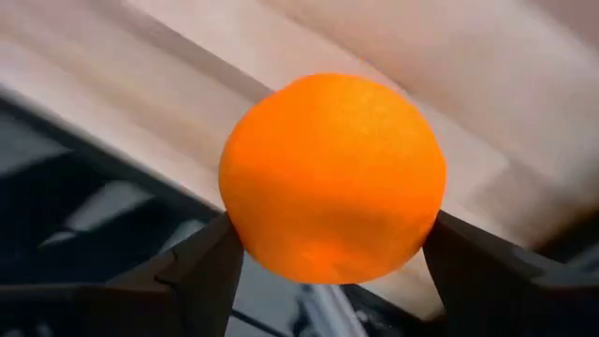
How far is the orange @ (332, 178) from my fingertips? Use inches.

Measured from the fingertips, the orange @ (332, 178) is 1.3 in away.

